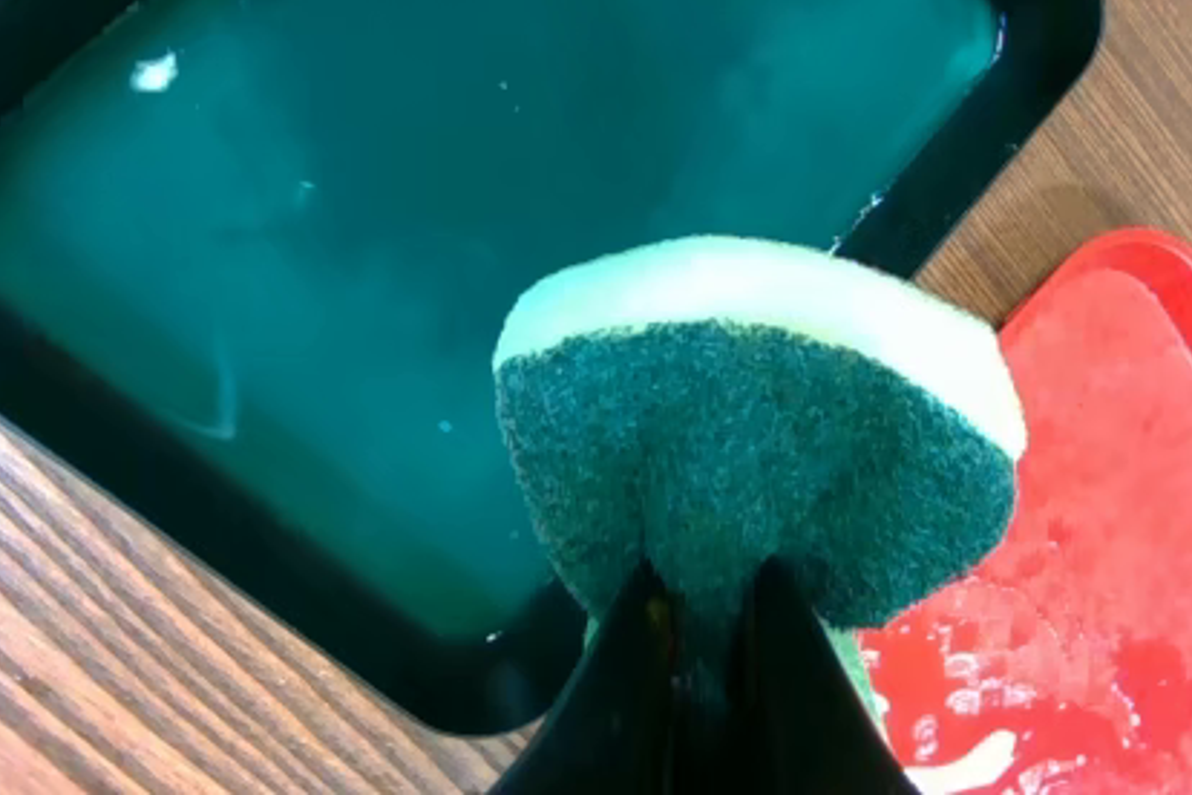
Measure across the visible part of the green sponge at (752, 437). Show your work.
Real size: about 4.4 cm
Endpoints: (524, 495), (1004, 375)
Size in the image = sqrt((1004 - 524)^2 + (495 - 375)^2) = 495 px
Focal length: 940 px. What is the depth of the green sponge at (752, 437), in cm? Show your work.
Depth = focal length * real size / size in the image = 940 * 4.4 / 495 = 8.4 cm
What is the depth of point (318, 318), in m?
0.232
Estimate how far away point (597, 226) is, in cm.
25.7
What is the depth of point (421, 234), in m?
0.240
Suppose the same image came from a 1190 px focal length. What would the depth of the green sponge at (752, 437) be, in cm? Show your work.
Depth = focal length * real size / size in the image = 1190 * 4.4 / 495 = 10.6 cm
